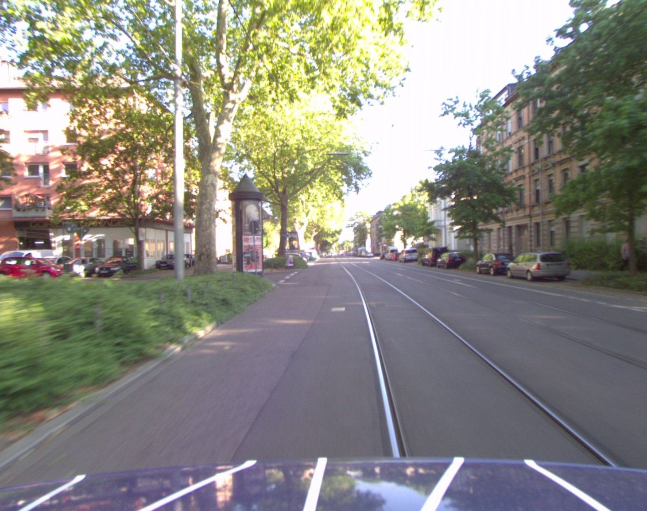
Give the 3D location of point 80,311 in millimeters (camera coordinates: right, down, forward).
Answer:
(-3639, 830, 6029)

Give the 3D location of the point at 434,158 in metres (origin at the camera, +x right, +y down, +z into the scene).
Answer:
(8.03, -6.99, 29.22)

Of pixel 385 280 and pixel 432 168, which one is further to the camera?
pixel 432 168

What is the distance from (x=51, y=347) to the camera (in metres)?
4.93

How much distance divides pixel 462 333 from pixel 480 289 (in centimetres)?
908

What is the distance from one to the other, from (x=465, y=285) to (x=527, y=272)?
4.62 m

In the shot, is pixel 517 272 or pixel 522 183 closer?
pixel 517 272

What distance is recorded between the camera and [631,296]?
1381 centimetres

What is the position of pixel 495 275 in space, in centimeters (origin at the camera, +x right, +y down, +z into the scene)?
(1066, 121, 2498)

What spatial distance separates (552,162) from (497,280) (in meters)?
13.8

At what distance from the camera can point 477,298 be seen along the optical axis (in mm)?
13309

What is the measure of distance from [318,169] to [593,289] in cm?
2576

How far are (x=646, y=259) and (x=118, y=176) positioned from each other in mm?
34125

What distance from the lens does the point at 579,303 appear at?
40.4 ft

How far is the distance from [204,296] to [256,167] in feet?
124

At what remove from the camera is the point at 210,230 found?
16.4 metres

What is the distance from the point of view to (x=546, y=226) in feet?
103

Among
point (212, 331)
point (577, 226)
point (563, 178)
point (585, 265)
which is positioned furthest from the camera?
point (563, 178)

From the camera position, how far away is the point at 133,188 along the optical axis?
28.5 metres

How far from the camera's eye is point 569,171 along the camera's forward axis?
93.7 ft

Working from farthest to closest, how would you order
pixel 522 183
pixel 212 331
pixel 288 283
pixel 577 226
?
1. pixel 522 183
2. pixel 577 226
3. pixel 288 283
4. pixel 212 331

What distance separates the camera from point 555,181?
29.9 m

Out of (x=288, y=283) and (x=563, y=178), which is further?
(x=563, y=178)
